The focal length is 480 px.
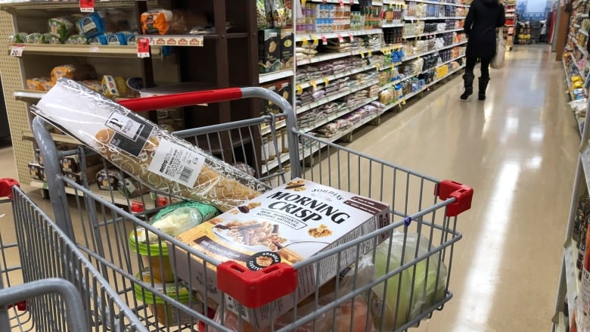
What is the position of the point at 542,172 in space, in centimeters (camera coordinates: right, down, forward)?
(209, 5, 403)

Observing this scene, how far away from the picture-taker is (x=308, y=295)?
89 cm

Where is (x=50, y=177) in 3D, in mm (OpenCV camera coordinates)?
(-540, 25, 1053)

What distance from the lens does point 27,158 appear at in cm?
374

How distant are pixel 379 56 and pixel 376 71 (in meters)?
0.20

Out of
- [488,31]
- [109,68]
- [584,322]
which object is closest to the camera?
[584,322]

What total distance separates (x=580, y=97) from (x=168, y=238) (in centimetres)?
593

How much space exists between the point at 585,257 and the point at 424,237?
1.46 ft

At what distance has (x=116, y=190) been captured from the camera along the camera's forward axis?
3.23 m

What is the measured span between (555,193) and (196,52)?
2754mm

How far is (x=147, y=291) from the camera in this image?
1113 mm

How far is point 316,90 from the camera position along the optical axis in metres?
4.50

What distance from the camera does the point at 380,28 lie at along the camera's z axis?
5766mm

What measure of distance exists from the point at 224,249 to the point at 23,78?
3.21 metres

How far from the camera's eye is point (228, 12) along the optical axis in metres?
2.88

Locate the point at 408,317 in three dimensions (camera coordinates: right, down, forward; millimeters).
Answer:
(258, 346, 1091)

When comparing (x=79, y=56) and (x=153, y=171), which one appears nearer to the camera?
(x=153, y=171)

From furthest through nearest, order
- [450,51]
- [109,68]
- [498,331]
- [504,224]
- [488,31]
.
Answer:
[450,51]
[488,31]
[109,68]
[504,224]
[498,331]

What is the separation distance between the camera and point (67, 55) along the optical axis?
3.58 m

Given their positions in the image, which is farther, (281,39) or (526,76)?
(526,76)

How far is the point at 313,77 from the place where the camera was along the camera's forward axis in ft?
14.1

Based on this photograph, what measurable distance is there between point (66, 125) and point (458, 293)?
1.90 metres

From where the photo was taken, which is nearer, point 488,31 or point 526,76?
point 488,31
